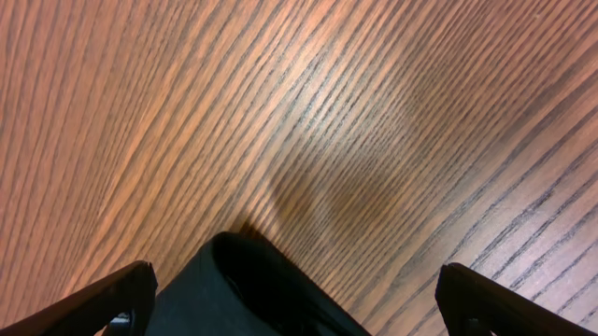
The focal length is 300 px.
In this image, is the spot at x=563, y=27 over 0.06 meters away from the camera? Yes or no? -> yes
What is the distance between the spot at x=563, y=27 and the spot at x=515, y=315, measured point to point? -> approx. 0.122 meters
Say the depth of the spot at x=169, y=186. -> approx. 0.186 meters
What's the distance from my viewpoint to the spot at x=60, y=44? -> approx. 0.190 meters
